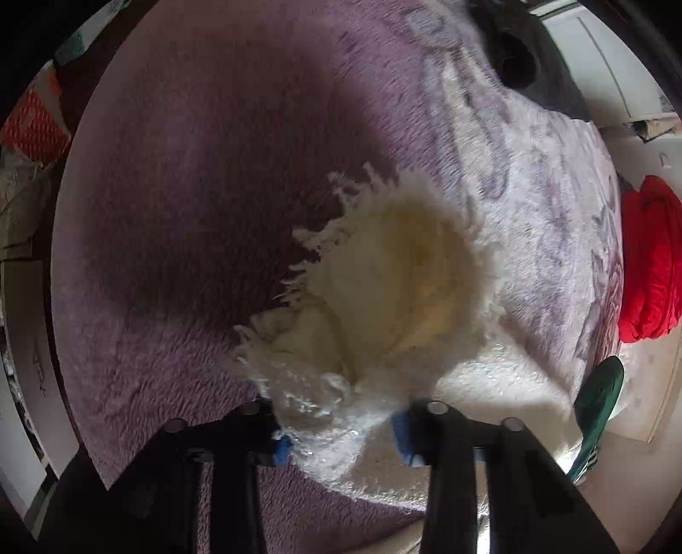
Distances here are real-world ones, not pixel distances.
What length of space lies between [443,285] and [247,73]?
0.13 metres

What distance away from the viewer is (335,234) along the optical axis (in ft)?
0.33

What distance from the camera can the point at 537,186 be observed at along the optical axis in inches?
6.10

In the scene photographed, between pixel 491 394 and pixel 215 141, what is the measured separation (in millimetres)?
212

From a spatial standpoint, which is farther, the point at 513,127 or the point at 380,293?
the point at 513,127

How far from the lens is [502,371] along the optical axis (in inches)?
5.73

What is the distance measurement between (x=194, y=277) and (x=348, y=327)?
61mm

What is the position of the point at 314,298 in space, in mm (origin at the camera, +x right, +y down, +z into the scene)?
(-10, 4, 97)

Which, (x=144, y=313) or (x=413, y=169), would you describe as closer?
(x=144, y=313)

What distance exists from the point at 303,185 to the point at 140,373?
0.341ft

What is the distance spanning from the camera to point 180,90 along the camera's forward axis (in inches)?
2.85

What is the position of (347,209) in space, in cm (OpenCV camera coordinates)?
(0.3, -3.2, 10.3)

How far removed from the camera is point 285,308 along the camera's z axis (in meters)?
0.10

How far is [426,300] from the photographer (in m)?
0.10

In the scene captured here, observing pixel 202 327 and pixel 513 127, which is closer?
pixel 202 327

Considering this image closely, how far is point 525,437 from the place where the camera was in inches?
2.26

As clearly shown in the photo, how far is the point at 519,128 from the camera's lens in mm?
146
